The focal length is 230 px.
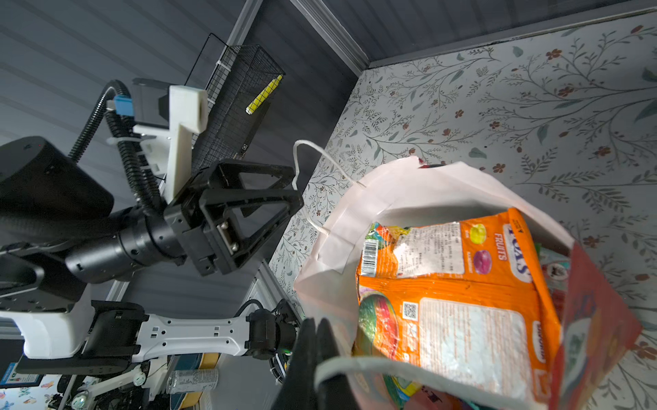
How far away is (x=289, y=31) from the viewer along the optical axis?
667 millimetres

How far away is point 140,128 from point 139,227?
0.078 meters

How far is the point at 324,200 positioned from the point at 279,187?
45.1cm

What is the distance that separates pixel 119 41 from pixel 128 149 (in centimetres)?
51.4

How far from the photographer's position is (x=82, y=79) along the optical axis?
1.592 ft

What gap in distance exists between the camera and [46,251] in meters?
0.183

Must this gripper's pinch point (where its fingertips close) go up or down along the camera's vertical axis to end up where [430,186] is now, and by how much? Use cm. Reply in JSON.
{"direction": "up", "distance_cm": 6.3}

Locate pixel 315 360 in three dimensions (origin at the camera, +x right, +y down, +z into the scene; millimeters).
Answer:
(-1, 46, 71)

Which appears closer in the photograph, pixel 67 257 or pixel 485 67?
pixel 67 257

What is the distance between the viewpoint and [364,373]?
0.067 metres

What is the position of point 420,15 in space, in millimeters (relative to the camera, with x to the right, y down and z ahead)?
(239, -403, 535)

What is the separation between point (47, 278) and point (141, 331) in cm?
26.0

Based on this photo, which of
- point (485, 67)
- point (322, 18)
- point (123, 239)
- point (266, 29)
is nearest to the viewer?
point (123, 239)

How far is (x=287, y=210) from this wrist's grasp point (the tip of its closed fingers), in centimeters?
12.2

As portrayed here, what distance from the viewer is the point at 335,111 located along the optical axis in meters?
0.806

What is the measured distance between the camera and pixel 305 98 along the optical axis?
74.1 cm

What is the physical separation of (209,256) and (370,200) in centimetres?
16.0

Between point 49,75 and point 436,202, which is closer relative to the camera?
point 436,202

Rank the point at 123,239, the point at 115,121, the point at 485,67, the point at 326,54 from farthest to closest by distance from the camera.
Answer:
the point at 326,54 > the point at 485,67 > the point at 123,239 > the point at 115,121

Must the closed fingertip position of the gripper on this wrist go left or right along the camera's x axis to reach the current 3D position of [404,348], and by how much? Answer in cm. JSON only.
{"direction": "right", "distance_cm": 6.4}

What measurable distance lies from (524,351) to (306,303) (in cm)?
16.4

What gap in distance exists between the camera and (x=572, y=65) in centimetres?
34.8

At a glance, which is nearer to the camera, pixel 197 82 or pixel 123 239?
pixel 123 239

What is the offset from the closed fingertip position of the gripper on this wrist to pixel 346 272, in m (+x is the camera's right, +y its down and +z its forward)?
(0.031, 0.024, 0.163)

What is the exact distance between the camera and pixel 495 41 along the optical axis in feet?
1.502

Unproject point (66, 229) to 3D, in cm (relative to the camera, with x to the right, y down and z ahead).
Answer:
(-18.5, 2.0, 16.9)

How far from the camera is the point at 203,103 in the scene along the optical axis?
18.0 cm
